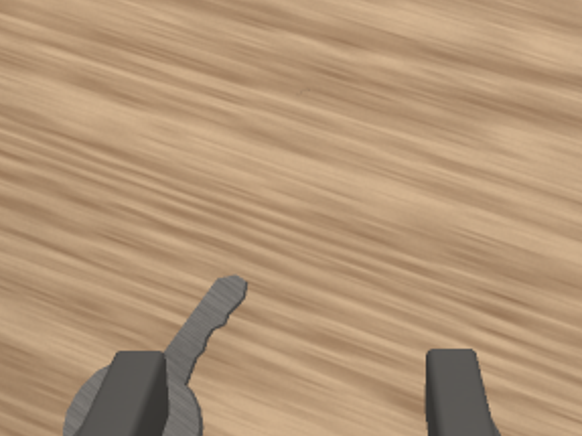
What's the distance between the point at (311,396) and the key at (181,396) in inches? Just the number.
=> 1.0
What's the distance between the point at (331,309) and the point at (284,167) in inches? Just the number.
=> 1.3
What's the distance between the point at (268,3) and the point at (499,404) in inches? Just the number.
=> 4.0
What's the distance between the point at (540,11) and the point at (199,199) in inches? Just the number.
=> 3.3
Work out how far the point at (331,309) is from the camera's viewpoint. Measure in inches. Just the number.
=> 9.0
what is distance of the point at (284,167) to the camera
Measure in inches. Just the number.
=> 9.4
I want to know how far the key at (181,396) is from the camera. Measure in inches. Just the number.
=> 8.9
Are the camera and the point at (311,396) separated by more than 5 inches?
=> yes
